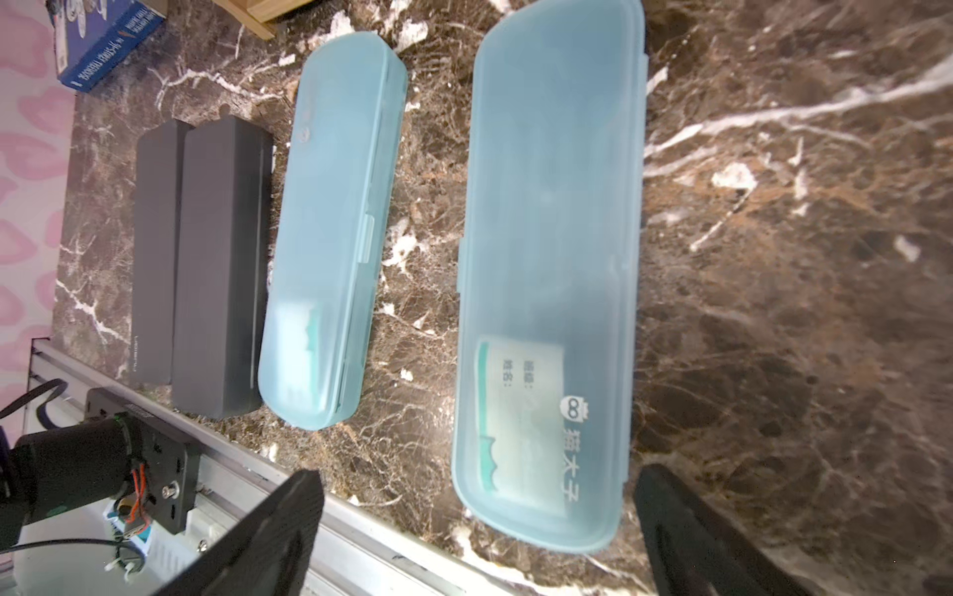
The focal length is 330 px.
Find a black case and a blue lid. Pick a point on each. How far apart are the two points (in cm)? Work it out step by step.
Black case: at (226, 172), depth ≈ 22.8 cm
Blue lid: at (547, 278), depth ≈ 14.1 cm
Offset across the image ≈ 21.3 cm
Depth offset = 22.8 − 14.1 = 8.7 cm
Total distance = √(offset across the image² + depth offset²) = √(21.3² + 8.7²) = 23.0 cm
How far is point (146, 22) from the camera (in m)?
0.334
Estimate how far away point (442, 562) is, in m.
0.177
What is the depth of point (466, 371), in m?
0.156
